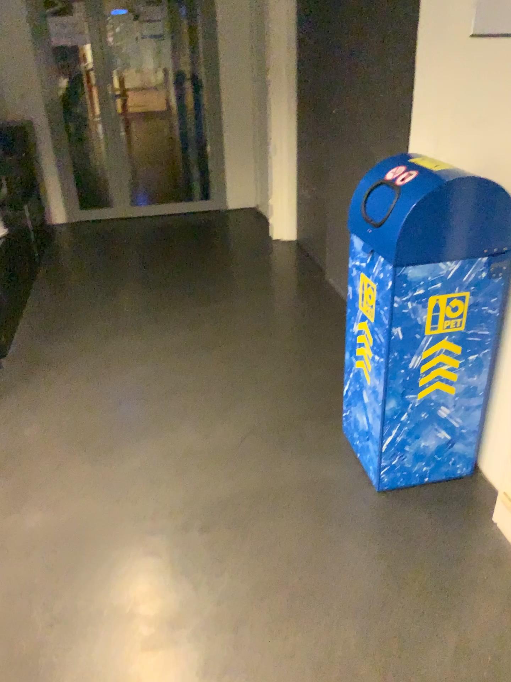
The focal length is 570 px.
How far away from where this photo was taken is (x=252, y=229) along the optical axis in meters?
4.88

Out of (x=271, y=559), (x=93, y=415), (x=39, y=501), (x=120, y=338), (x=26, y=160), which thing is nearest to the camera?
(x=271, y=559)

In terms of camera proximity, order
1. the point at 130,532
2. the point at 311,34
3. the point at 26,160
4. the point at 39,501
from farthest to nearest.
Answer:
1. the point at 26,160
2. the point at 311,34
3. the point at 39,501
4. the point at 130,532

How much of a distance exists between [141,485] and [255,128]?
3530 mm

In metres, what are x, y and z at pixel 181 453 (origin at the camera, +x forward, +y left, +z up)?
(2.25, 0.29, -0.47)

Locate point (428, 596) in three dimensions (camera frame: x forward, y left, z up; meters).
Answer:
(1.62, -0.50, -0.75)

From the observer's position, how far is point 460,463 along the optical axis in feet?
6.63

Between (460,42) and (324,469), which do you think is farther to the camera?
(324,469)

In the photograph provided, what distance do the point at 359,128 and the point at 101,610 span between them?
238cm

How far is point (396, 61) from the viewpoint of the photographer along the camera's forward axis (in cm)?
235

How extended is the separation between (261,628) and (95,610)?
48cm

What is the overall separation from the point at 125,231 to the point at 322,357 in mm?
2759

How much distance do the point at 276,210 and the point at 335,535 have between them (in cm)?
306

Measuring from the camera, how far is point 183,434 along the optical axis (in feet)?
7.74

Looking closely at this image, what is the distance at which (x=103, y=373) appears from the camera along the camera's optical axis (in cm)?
281

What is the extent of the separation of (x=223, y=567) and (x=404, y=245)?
3.63 feet

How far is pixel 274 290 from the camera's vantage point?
3666mm

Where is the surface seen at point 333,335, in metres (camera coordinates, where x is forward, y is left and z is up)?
(3.05, -0.42, -0.01)

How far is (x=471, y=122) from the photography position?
183 cm

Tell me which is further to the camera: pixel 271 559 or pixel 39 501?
pixel 39 501

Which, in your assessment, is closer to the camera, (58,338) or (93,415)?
(93,415)

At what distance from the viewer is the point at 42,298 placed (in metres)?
3.68

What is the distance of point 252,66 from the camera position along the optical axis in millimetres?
4629
